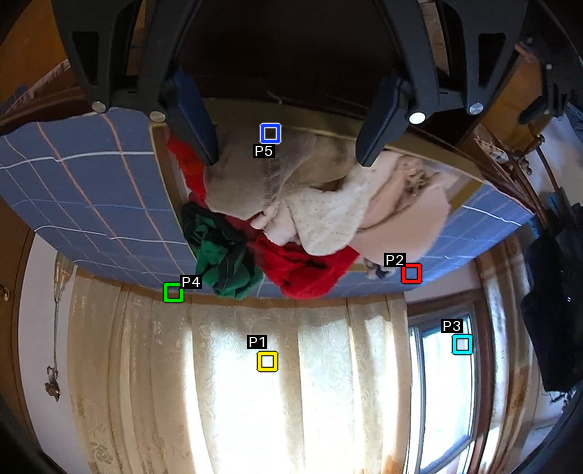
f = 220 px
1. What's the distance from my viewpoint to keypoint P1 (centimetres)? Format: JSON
{"result_cm": 52.3}
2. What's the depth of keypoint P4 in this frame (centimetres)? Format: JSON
{"result_cm": 55.3}
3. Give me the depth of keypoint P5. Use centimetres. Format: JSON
{"result_cm": 11.5}
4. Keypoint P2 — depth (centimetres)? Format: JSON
{"result_cm": 53.2}
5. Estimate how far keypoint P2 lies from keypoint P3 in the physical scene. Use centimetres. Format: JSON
{"result_cm": 90.4}
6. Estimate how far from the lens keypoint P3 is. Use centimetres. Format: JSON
{"result_cm": 84.2}
